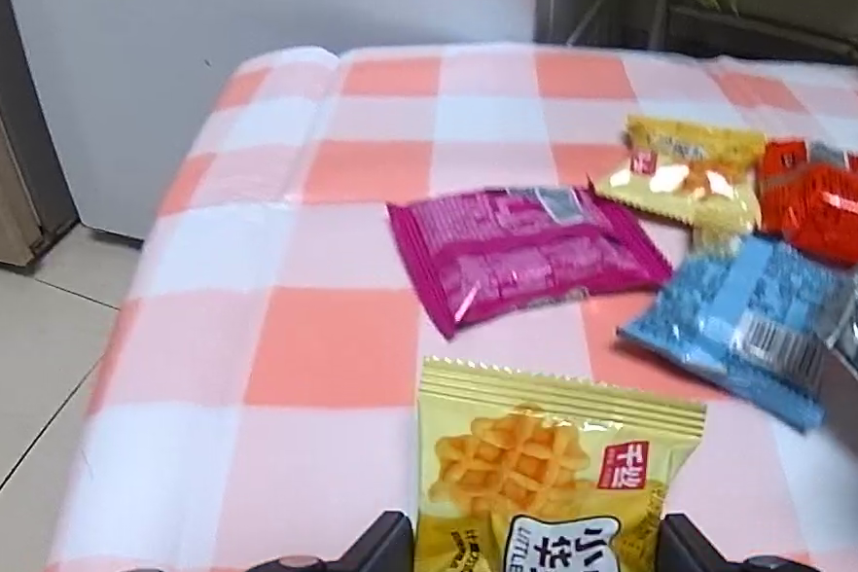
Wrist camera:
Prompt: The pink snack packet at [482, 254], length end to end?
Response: approximately 9.0 centimeters

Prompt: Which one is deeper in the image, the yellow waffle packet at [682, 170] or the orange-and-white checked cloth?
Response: the yellow waffle packet

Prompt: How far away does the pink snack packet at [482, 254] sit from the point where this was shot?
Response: approximately 25.1 centimeters

